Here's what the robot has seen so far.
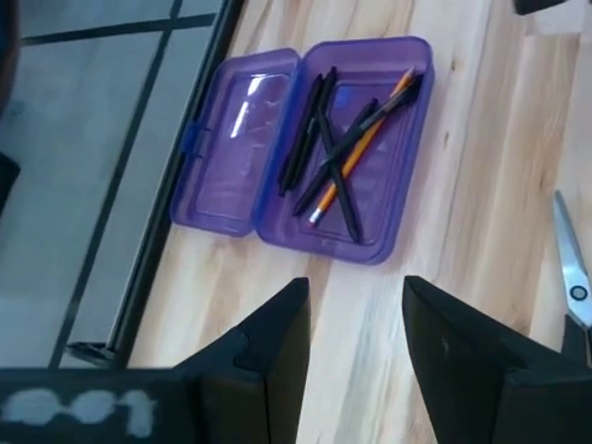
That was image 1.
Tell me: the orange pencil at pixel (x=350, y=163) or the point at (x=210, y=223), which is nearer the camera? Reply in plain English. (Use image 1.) Between the orange pencil at pixel (x=350, y=163) and the point at (x=210, y=223), the lens is nearest to the orange pencil at pixel (x=350, y=163).
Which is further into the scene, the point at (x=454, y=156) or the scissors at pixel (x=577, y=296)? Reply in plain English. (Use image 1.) Checking the point at (x=454, y=156) against the scissors at pixel (x=577, y=296), the farther from the camera turns out to be the point at (x=454, y=156).
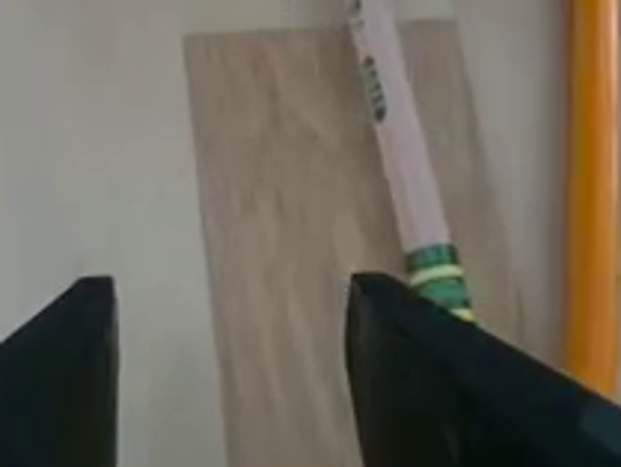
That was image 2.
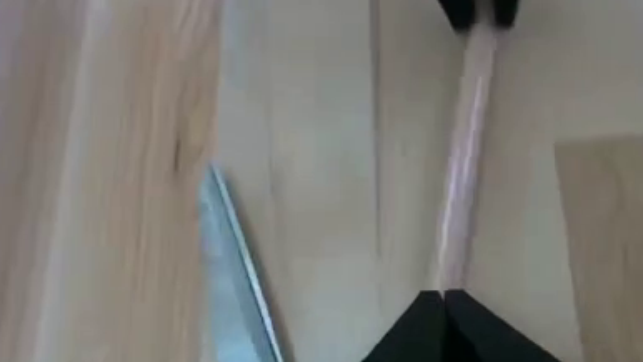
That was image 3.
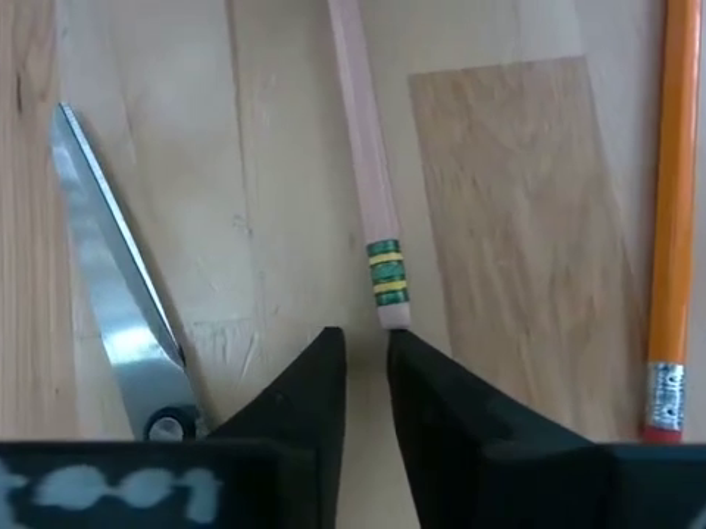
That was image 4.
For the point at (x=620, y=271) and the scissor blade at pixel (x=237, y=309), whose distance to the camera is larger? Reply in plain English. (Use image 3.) Of the point at (x=620, y=271) and the scissor blade at pixel (x=237, y=309), the more distant from the viewpoint is the scissor blade at pixel (x=237, y=309).
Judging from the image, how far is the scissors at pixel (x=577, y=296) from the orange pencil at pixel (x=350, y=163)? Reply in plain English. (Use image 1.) The direct distance between the scissors at pixel (x=577, y=296) and the orange pencil at pixel (x=350, y=163) works out to 0.221 m.
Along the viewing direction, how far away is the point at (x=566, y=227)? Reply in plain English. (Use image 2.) The point at (x=566, y=227) has a depth from the camera of 0.156 m.
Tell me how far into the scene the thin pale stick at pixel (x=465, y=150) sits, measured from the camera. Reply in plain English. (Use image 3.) The thin pale stick at pixel (x=465, y=150) lies at roughly 0.130 m from the camera.
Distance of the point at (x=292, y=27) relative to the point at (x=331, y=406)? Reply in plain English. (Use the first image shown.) The straight-line distance between the point at (x=331, y=406) and the point at (x=292, y=27) is 0.426 m.
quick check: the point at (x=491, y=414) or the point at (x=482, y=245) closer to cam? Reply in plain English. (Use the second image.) Measured from the camera, the closer of the point at (x=491, y=414) and the point at (x=482, y=245) is the point at (x=491, y=414).
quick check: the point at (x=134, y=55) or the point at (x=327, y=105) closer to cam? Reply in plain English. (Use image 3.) In the depth comparison of the point at (x=134, y=55) and the point at (x=327, y=105), the closer one is the point at (x=327, y=105).
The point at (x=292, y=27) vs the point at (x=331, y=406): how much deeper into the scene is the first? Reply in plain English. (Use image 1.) Along the optical axis, the point at (x=292, y=27) is offset behind the point at (x=331, y=406) by 0.144 m.
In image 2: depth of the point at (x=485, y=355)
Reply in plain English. The photo places the point at (x=485, y=355) at a depth of 0.088 m.
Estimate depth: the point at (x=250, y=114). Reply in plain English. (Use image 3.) From the lens, the point at (x=250, y=114) is about 0.151 m away.
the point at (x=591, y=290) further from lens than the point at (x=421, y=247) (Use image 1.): no
